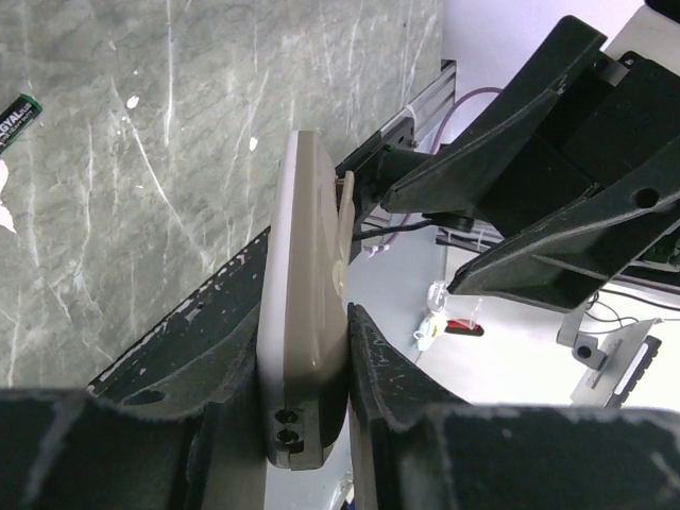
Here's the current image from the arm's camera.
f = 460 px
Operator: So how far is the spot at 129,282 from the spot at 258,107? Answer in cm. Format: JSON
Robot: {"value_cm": 15.5}
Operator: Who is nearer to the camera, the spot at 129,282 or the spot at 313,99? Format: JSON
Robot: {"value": "spot at 129,282"}
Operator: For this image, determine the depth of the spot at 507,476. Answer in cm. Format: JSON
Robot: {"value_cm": 3.1}
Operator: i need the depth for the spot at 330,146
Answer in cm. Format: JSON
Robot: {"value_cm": 44.2}
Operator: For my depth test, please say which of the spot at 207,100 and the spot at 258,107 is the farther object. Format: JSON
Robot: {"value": "spot at 258,107"}
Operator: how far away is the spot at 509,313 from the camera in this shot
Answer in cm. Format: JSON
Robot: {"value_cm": 102.4}
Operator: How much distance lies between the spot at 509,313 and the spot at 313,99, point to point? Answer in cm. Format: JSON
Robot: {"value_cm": 79.1}
